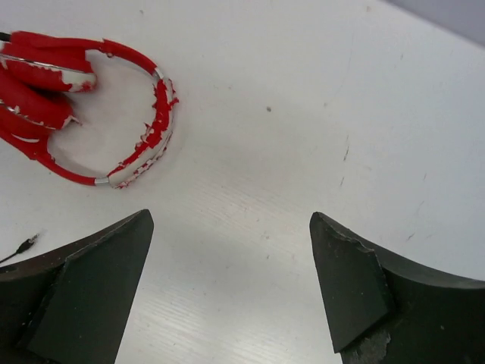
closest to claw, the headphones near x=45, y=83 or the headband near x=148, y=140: the headband
